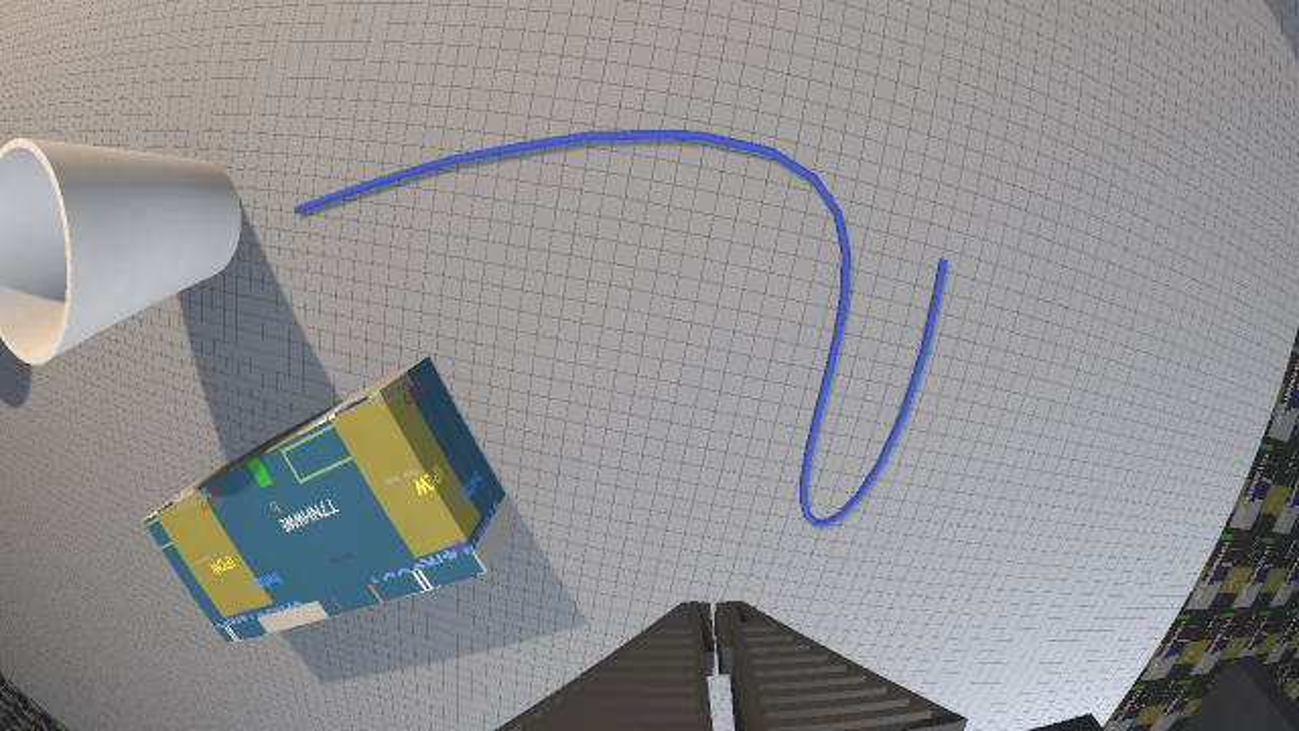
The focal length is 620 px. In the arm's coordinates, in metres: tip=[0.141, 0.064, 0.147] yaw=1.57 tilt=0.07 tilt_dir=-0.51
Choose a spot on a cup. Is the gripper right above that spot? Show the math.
Cup: pixel (112, 238)
Where the gripper would land: (702, 408)
Offset right in the image ~ -0.198 m
Offset up in the image ~ 0.085 m
Image right, in the arm's axes = (cos(yaw), sin(yaw)) = (cos(1.57), sin(1.57)) = (0.001, 1.000)
Image up, in the arm's axes = (-sin(yaw), cos(yaw)) = (-1.000, 0.001)
Move = offset right * image right + offset up * image up = -0.198 * (0.001, 1.000) + 0.085 * (-1.000, 0.001) = (-0.085, -0.198) m
Goal = tip + move = (0.141, 0.064) + (-0.085, -0.198) = (0.056, -0.134) m
Length of the move = sqrt((-0.085)**2 + (-0.198)**2) = 0.215 m
Lined up (within 0.02 m)? 0.215 >= 0.02, so no
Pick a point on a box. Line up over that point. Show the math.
Box: pixel (339, 512)
Where the gripper would land: (702, 408)
Offset right in the image ~ -0.141 m
Offset up in the image ~ -0.031 m
Image right, in the arm's axes = (cos(yaw), sin(yaw)) = (cos(1.57), sin(1.57)) = (0.001, 1.000)
Image up, in the arm's axes = (-sin(yaw), cos(yaw)) = (-1.000, 0.001)
Move = offset right * image right + offset up * image up = -0.141 * (0.001, 1.000) + (-0.031) * (-1.000, 0.001) = (0.031, -0.141) m
Goal = tip + move = (0.141, 0.064) + (0.031, -0.141) = (0.172, -0.077) m
Length of the move = sqrt(0.031**2 + (-0.141)**2) = 0.144 m
Lined up to begin with (within 0.02 m)? 0.144 >= 0.02, so no
